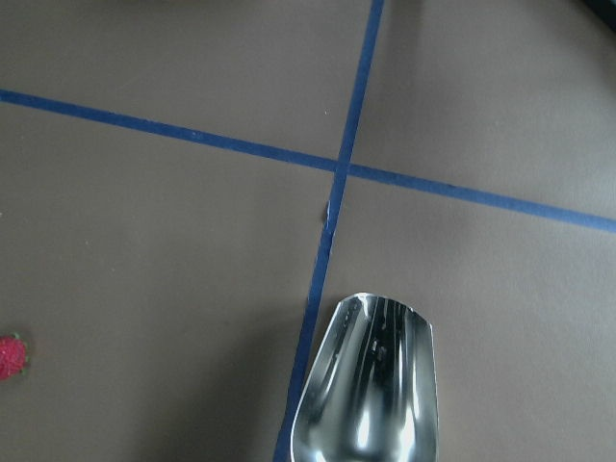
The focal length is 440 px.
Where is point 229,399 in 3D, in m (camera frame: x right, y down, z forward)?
(-0.060, 0.128, 0.335)

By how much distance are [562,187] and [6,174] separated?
0.447 metres

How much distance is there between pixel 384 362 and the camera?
12.62 inches

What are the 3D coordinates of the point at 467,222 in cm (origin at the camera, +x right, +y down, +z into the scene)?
(12.6, -0.5, 35.4)

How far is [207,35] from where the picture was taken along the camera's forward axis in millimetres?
372

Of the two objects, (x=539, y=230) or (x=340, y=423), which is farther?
(x=539, y=230)

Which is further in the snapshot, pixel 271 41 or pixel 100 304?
pixel 271 41

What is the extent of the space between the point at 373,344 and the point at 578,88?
27.2 cm

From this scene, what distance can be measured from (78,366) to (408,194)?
0.942 feet

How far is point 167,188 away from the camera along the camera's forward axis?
35.5cm

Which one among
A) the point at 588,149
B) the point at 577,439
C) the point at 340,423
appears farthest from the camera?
the point at 588,149

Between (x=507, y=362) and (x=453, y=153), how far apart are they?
0.552ft

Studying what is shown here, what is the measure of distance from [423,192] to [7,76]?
0.354 meters

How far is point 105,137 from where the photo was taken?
36.0 centimetres

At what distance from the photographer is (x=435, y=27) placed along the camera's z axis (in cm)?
37.5

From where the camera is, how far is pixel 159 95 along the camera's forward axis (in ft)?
1.198

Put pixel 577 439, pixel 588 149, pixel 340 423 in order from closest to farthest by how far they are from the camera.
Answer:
pixel 340 423
pixel 577 439
pixel 588 149

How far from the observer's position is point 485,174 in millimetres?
359

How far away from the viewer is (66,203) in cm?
35.3

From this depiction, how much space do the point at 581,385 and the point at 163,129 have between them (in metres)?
0.384

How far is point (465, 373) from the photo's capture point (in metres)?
0.339

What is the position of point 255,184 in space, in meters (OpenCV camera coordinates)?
(-0.043, -0.036, 0.356)

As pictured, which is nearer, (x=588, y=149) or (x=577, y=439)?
(x=577, y=439)
